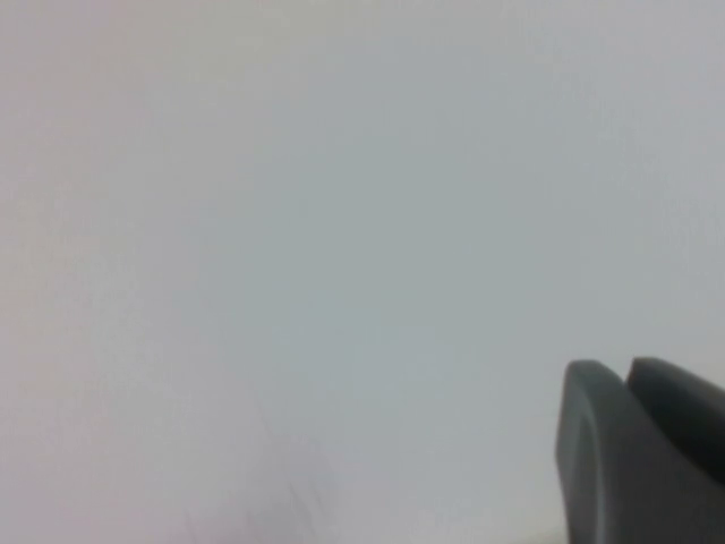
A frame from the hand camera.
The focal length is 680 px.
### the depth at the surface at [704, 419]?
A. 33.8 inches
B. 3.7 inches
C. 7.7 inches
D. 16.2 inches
B.

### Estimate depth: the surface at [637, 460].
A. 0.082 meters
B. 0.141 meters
A.

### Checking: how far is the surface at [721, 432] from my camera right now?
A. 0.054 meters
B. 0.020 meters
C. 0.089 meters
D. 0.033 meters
C.

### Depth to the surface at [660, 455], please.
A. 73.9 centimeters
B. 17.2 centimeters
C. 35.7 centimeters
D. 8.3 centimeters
D.

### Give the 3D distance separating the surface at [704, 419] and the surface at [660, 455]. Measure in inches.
0.6 inches

